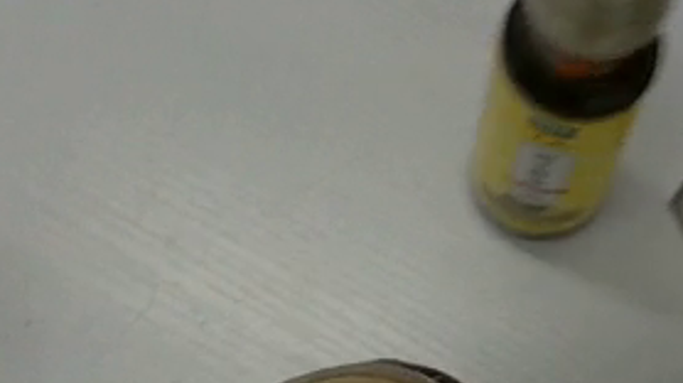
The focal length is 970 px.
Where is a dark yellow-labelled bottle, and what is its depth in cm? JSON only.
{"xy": [581, 47], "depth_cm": 19.2}
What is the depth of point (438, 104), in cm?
32.5
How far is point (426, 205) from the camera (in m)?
0.318
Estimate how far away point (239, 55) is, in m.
0.331
